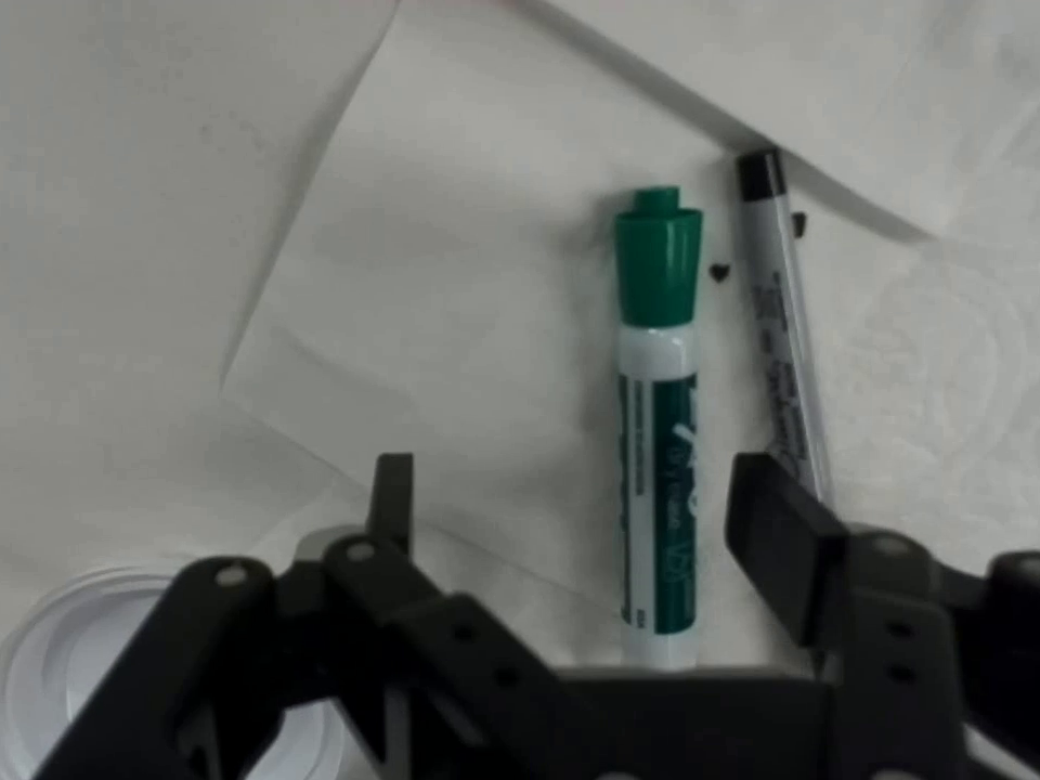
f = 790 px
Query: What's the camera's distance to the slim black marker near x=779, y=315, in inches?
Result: Approximately 7 in.
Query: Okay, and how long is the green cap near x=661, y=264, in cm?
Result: My estimate is 3 cm.
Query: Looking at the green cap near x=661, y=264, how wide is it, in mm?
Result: 17 mm, roughly.
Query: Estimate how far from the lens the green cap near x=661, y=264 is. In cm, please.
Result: 17 cm from the camera.
